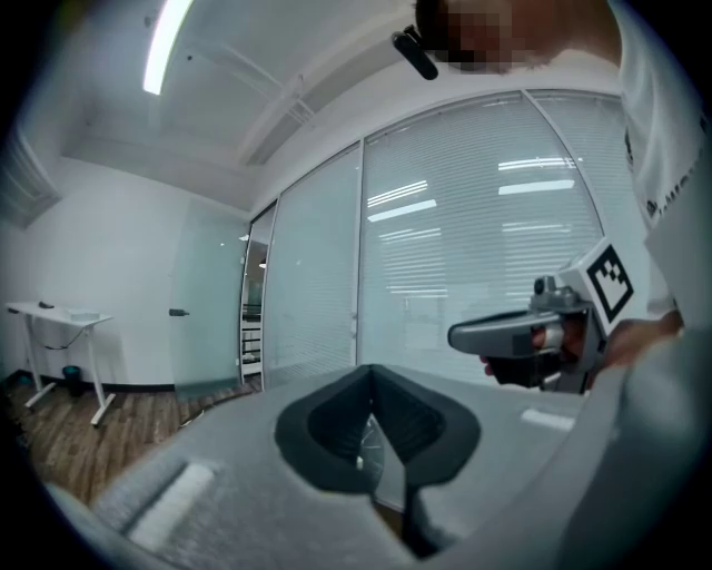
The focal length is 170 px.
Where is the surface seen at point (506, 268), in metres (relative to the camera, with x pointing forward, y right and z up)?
(0.505, 0.532, 0.053)

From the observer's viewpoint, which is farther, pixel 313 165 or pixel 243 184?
pixel 243 184

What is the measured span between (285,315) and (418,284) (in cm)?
100.4

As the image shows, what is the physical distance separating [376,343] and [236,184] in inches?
114.81

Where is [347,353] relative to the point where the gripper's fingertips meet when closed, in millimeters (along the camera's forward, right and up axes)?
(730, -82, -315)

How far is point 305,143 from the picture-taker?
1.482 m

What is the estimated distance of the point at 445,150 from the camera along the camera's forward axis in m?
0.668

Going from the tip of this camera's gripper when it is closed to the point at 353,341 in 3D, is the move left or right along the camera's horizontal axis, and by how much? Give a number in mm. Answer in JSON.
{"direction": "left", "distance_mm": 51}

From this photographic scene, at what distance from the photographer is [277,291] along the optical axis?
1.319 meters

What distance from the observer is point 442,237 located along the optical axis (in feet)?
2.155

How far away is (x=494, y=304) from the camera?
520 mm

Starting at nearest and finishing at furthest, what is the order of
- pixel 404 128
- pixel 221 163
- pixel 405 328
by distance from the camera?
pixel 405 328 < pixel 404 128 < pixel 221 163

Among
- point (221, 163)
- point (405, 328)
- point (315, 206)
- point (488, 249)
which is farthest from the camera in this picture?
point (221, 163)

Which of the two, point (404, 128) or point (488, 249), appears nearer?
point (488, 249)

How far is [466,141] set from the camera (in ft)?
1.985

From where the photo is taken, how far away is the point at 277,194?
161.2cm

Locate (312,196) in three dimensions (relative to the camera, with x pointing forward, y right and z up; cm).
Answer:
(122.2, -39.5, 69.1)

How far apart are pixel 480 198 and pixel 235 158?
3229 millimetres

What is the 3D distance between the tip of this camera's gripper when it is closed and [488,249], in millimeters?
672

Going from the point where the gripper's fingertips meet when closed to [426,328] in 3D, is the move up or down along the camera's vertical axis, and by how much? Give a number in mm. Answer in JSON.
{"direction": "down", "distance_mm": 135}

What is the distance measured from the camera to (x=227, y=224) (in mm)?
1821

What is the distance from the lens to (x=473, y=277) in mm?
574

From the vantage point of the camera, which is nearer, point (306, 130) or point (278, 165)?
point (306, 130)

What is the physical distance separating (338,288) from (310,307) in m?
0.263

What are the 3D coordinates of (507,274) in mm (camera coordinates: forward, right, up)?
(502, 534, 32)

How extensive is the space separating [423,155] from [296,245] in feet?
3.435

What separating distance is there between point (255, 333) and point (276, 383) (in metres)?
1.536
